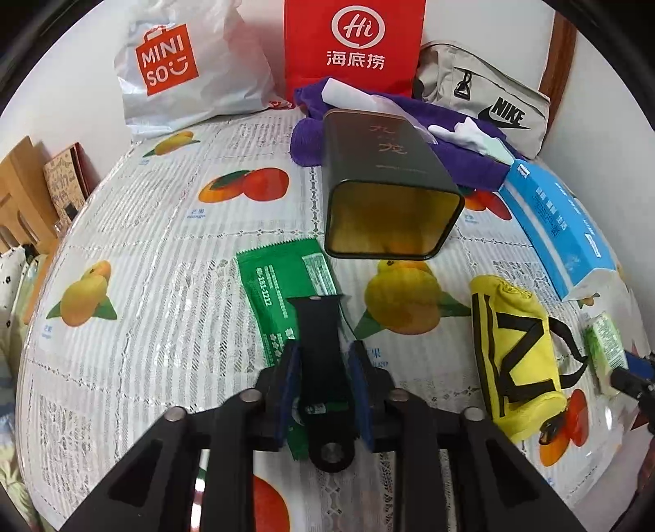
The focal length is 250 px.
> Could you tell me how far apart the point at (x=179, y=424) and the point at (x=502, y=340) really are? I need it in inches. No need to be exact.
7 inches
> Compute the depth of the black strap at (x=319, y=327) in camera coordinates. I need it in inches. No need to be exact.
5 inches
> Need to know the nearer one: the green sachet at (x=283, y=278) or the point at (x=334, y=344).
The point at (x=334, y=344)
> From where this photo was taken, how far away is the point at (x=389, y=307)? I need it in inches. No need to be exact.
6 inches
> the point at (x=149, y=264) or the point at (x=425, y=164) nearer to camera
The point at (x=425, y=164)
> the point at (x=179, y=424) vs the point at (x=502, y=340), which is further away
The point at (x=502, y=340)
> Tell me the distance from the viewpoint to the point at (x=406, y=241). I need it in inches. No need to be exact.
6 inches
